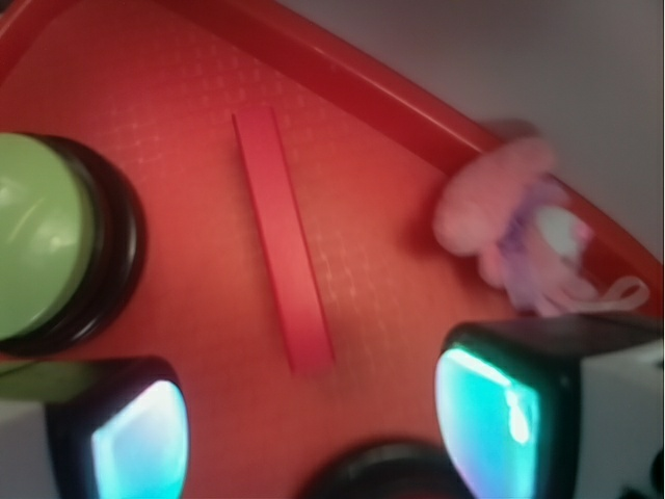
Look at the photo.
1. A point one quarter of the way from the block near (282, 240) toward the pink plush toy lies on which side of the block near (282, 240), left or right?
Right.
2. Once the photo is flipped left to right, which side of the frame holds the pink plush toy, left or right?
Left.
